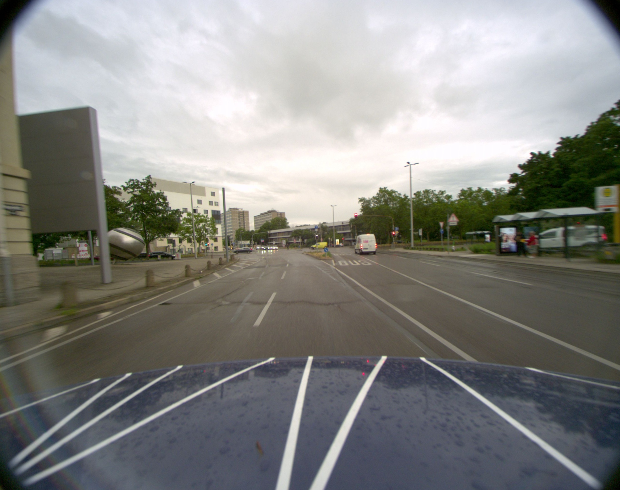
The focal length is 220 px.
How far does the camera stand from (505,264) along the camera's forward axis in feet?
40.5

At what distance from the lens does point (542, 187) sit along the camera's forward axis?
110 ft

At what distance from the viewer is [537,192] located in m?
36.6

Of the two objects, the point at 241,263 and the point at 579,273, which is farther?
the point at 241,263

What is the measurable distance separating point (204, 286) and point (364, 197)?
54383 millimetres

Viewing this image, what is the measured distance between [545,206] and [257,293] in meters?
42.9

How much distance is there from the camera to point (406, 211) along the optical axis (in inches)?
2063

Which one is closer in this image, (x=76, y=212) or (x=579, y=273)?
(x=579, y=273)

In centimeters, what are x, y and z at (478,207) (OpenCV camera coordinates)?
(4417, -1053, 5742)

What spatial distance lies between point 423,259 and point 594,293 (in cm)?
1301

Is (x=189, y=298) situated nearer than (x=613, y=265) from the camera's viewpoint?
Yes

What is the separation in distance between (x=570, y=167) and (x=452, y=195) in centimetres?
2450

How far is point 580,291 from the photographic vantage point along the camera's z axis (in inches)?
265

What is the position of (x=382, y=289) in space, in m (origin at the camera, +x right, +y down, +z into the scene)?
(2.58, 1.51, 7.87)

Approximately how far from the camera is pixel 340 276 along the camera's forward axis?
11160mm

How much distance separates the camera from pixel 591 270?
9.00 m

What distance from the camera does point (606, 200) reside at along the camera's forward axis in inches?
372

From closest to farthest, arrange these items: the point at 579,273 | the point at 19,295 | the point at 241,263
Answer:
the point at 19,295
the point at 579,273
the point at 241,263

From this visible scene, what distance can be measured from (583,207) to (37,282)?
4890cm

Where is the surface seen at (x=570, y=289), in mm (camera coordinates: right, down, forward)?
(8323, 1338, 6987)

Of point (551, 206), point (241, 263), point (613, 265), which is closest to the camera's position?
point (613, 265)

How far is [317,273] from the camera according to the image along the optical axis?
1264 centimetres

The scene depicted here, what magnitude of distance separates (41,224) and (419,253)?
97.0 ft
